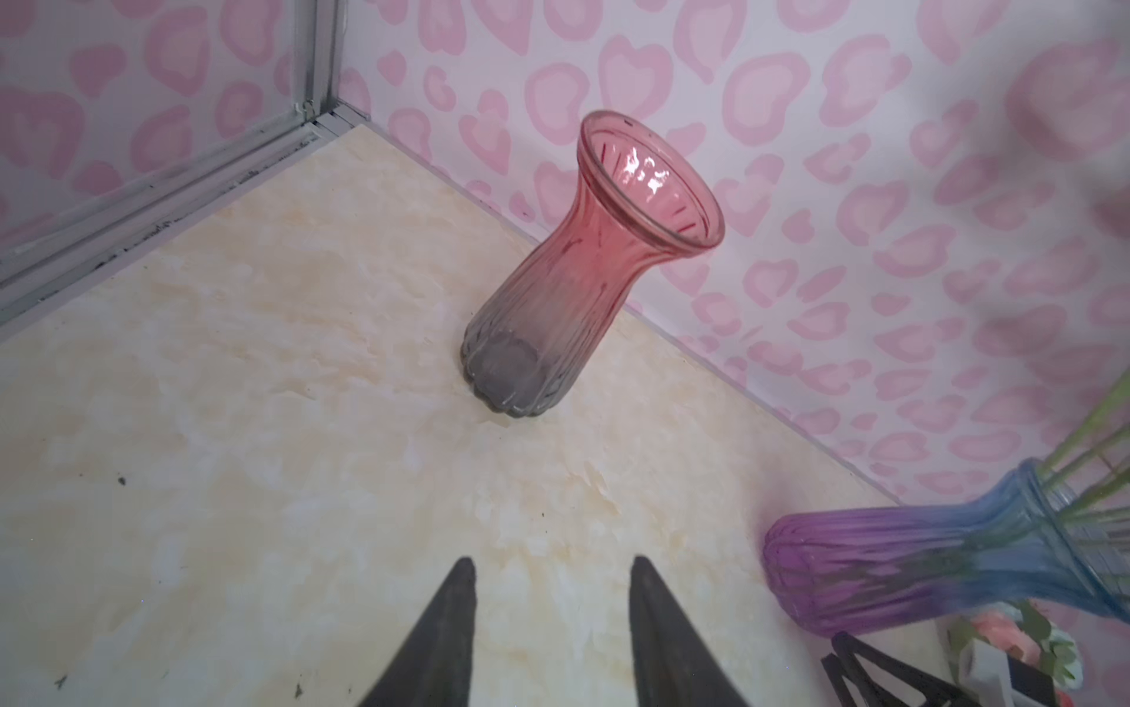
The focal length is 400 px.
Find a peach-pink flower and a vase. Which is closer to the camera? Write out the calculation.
Peach-pink flower: at (994, 624), depth ≈ 48.3 cm
Vase: at (645, 214), depth ≈ 19.2 cm
Comparison: 19.2 < 48.3
Answer: vase
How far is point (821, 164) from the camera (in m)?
0.388
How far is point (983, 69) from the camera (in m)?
0.319
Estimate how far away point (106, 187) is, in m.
0.321
